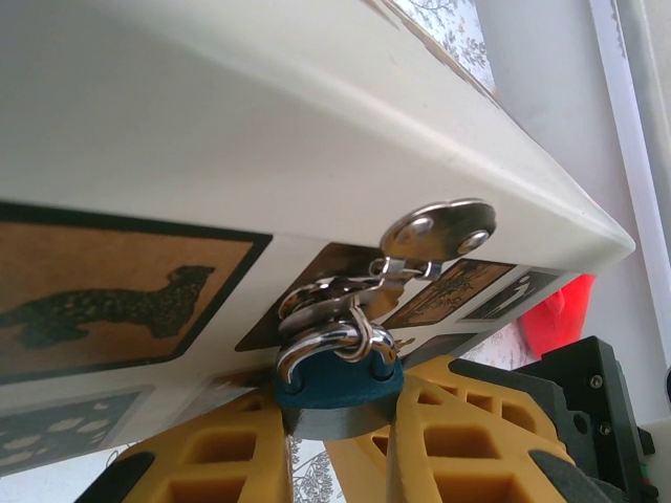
How far is pixel [449, 450] from where the picture was taken? Give it in centimetres. A rough figure will do. Reply in plain English.
7 cm.
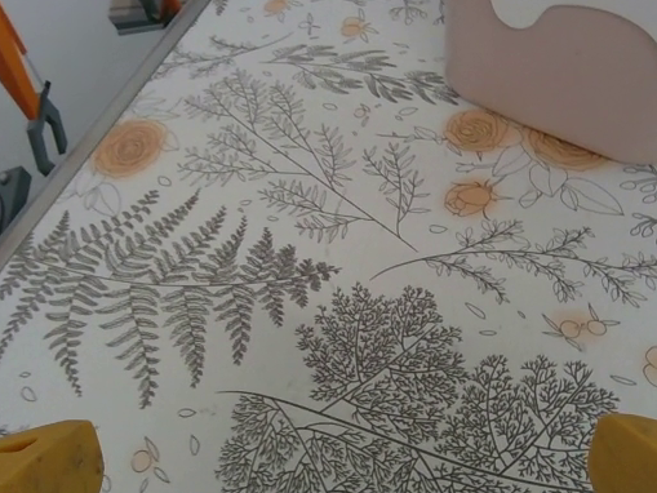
How far is pixel [340, 369] from where the picture was taken? Give it in centimetres. A rough figure will do. Reply in plain English.
19 cm.
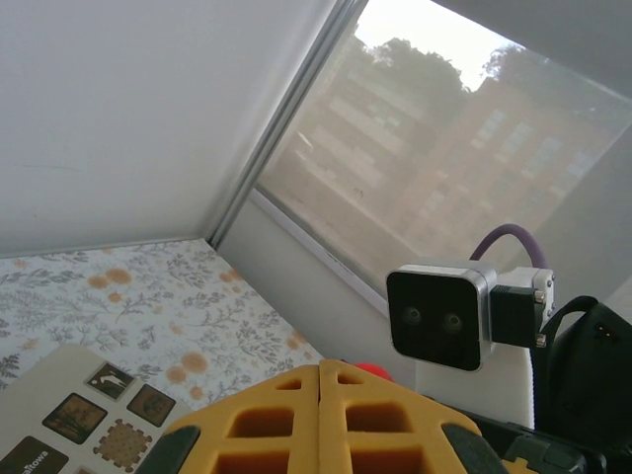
How far is pixel [307, 330] from where the picture was taken? Give it in centimetres. A rough figure will do. Reply in plain English.
92 cm.
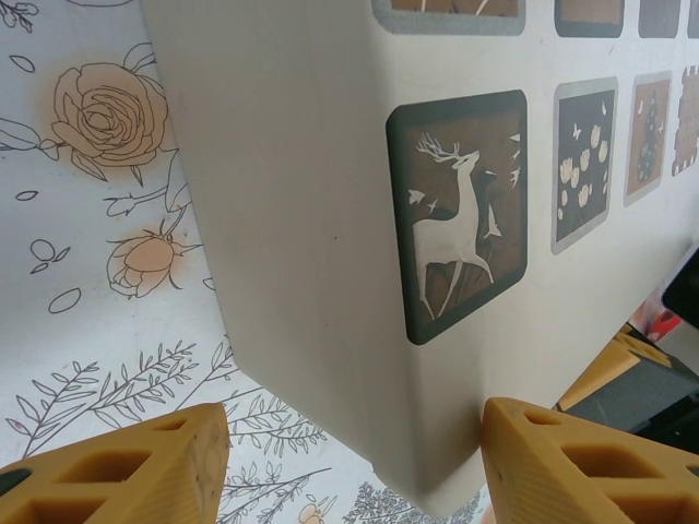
How far is pixel [339, 54] from where the picture was taken? Give it in centimetres. A rough figure will do. Reply in plain English.
6 cm.
